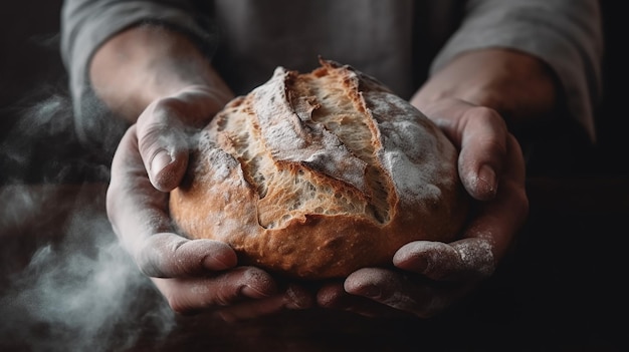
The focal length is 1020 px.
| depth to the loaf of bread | 60.6cm. |
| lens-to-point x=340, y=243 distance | 59.5cm. |
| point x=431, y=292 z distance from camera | 62.0cm. |
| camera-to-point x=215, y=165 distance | 64.0cm. |
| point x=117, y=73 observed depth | 89.0cm. |
